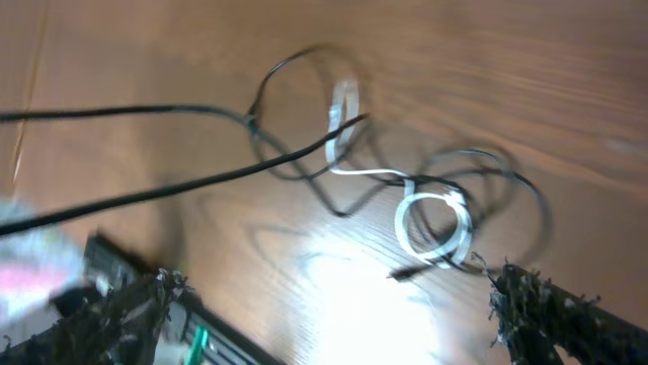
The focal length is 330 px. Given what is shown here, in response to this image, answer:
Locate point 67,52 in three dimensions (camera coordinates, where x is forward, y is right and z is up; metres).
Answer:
(0.711, -0.554, 0.281)

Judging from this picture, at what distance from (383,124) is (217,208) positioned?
0.299m

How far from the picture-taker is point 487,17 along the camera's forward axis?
14.29 inches

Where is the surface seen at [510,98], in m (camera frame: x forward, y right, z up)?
(0.355, 0.207, 0.089)

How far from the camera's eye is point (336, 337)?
17.69 inches

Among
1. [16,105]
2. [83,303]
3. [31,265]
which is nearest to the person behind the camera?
[83,303]

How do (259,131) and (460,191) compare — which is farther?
(259,131)

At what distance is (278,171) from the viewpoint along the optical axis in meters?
0.483

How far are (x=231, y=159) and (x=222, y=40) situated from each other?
19.3 centimetres

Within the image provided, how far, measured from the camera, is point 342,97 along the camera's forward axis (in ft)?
1.439

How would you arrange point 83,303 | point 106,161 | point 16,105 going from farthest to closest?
point 16,105 → point 106,161 → point 83,303

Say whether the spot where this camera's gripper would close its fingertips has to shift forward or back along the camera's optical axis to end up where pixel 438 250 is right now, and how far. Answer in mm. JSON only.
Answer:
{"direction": "forward", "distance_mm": 296}

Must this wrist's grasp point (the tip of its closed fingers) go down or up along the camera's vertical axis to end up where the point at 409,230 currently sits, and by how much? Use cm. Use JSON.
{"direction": "down", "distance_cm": 2.7}

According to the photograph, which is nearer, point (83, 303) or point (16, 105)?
point (83, 303)

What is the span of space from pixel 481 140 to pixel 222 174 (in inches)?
14.86

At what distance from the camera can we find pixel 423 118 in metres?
0.395

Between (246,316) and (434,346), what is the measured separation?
28.2cm

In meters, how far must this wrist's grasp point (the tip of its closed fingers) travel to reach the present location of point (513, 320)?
0.052

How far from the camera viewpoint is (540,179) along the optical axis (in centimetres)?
34.5

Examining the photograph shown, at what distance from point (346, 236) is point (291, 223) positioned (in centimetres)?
8.7

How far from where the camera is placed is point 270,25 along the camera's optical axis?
0.485 m

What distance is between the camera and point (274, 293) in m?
0.491

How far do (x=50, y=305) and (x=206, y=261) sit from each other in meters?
0.207

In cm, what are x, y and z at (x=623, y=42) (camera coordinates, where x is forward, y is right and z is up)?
(31.4, 29.1, 13.3)

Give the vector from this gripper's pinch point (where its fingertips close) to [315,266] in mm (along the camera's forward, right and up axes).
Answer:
(366, -8, -85)

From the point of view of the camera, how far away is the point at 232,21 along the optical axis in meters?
0.515

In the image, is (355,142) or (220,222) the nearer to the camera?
(355,142)
